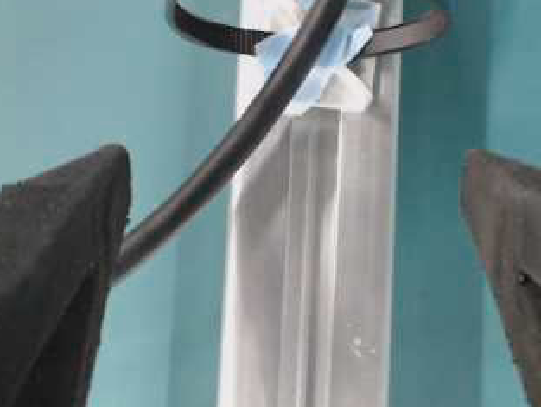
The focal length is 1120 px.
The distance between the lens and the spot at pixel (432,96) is 23.2 cm.
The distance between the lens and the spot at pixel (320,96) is 19.8 cm.
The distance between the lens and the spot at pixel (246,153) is 19.9 cm.
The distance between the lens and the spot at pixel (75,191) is 11.5 cm.
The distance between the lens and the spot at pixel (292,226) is 20.5 cm.
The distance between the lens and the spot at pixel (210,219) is 22.9 cm.
